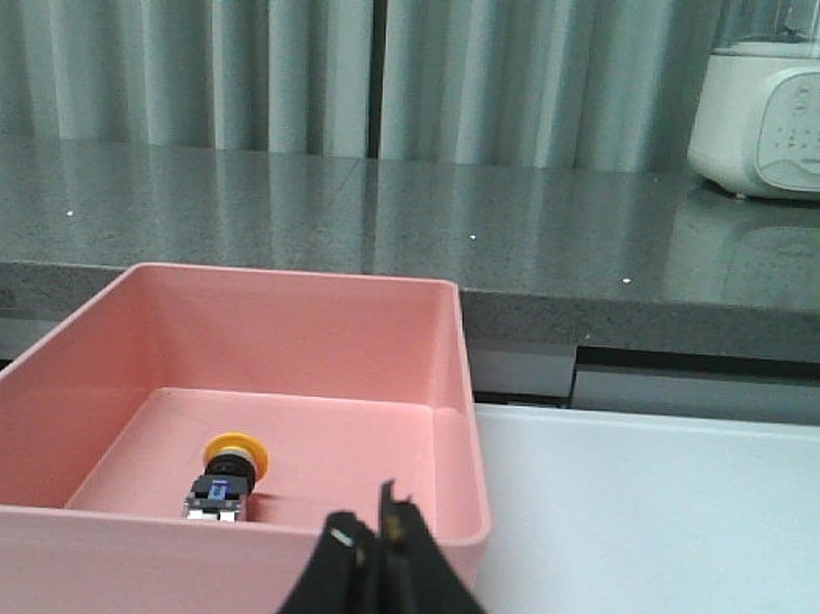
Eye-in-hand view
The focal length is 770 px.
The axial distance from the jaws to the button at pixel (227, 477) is 0.269 metres.
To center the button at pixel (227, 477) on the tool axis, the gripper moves 0.077 metres to the left and 0.136 metres down.
